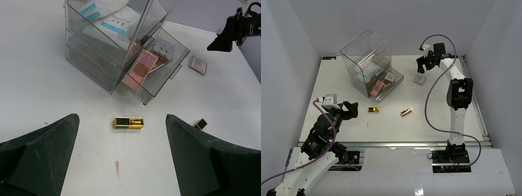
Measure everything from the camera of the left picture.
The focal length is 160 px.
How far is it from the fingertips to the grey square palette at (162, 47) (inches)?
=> 14.7
